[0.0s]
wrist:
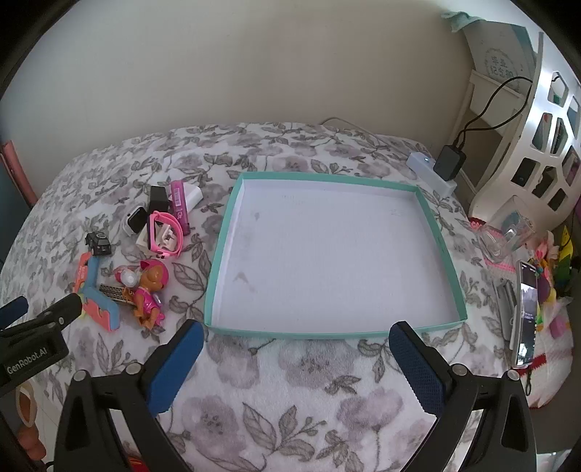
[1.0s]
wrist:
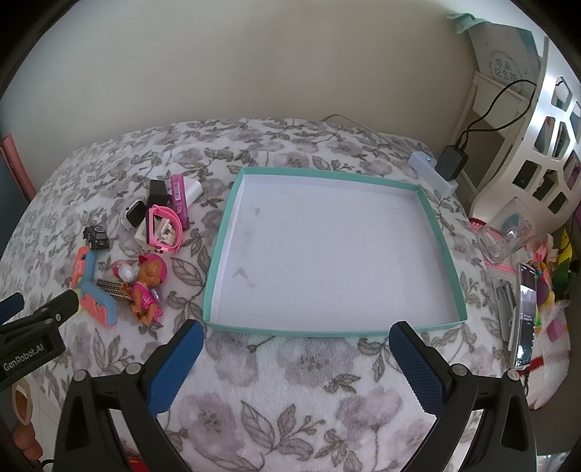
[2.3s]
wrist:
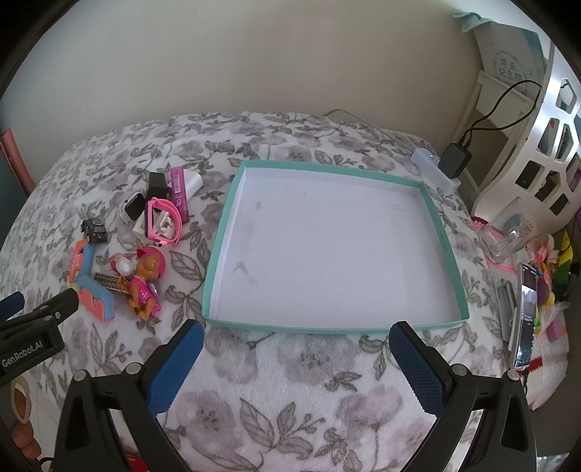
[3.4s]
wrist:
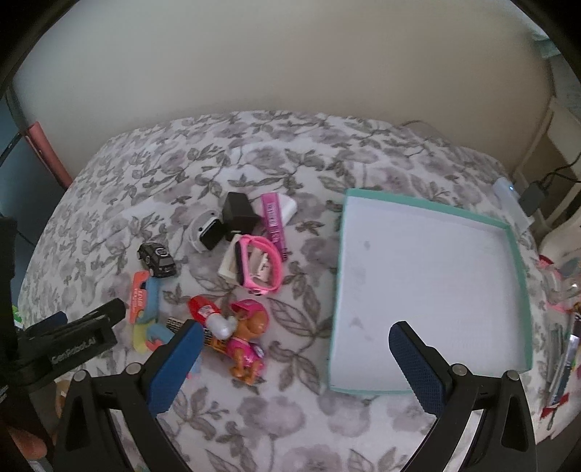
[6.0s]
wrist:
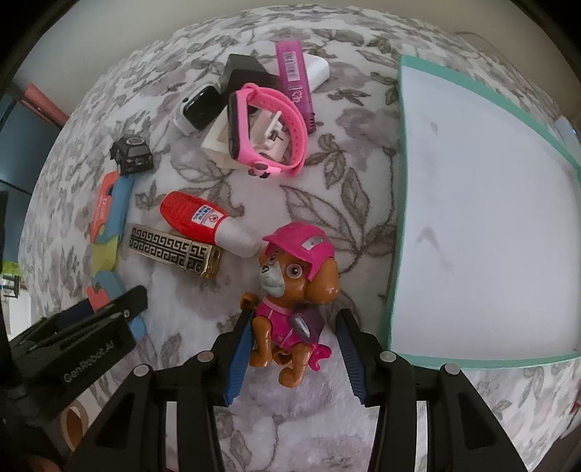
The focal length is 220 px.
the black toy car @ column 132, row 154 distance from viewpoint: 0.142 m
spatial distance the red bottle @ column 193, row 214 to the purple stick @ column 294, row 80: 0.119 m
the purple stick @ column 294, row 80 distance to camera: 0.124 m
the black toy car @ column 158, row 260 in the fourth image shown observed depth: 0.240 m
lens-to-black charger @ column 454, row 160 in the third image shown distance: 0.313 m
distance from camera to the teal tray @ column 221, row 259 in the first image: 0.250 m
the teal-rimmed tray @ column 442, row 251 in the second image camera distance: 0.268 m
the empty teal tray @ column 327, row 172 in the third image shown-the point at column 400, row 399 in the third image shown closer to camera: the point at column 400, row 399 in the third image shown
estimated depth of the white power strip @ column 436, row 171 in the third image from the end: 0.360 m
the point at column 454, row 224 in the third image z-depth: 0.318 m
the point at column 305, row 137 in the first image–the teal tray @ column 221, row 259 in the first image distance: 0.353 m
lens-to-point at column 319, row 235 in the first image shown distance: 0.296 m
